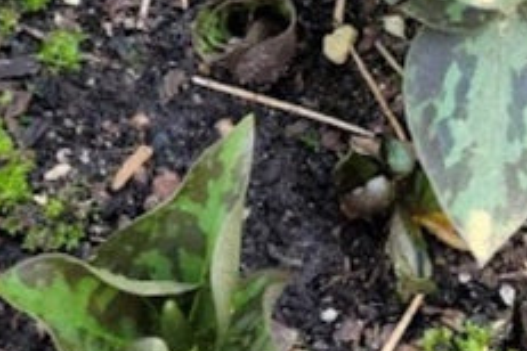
How far does the small stick on soil near (x=284, y=105) lie from the point of view of this shot?
Answer:
It's roughly 16.3 inches from the lens.
What's the physical length of the small stick on soil near (x=284, y=105)?
Answer:
Roughly 1.3 inches.
